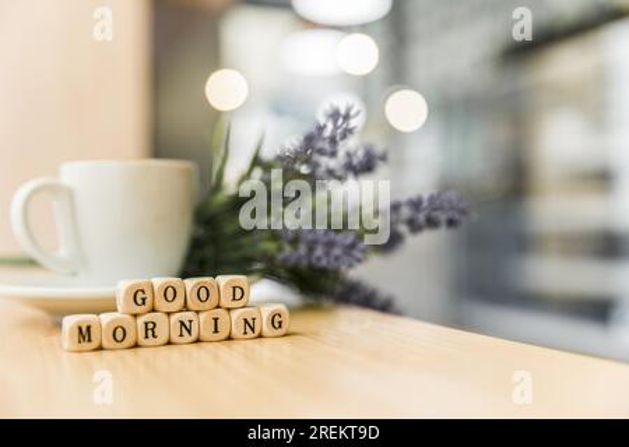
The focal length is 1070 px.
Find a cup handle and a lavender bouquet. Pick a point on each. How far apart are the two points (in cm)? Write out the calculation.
Cup handle: at (62, 218), depth ≈ 63.4 cm
Lavender bouquet: at (309, 246), depth ≈ 64.7 cm
Difference in the image plane ≈ 14.8 cm
Depth difference = 64.7 - 63.4 = 1.3 cm
Distance = sqrt(difference in the image plane^2 + depth difference^2) = sqrt(14.8^2 + 1.3^2) = 14.9 cm
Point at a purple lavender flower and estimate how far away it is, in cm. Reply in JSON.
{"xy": [331, 150], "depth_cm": 61.9}
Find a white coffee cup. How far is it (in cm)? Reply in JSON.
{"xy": [113, 218], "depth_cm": 62.6}
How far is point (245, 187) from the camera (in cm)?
67.8
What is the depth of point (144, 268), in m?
0.636
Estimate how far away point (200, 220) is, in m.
0.696
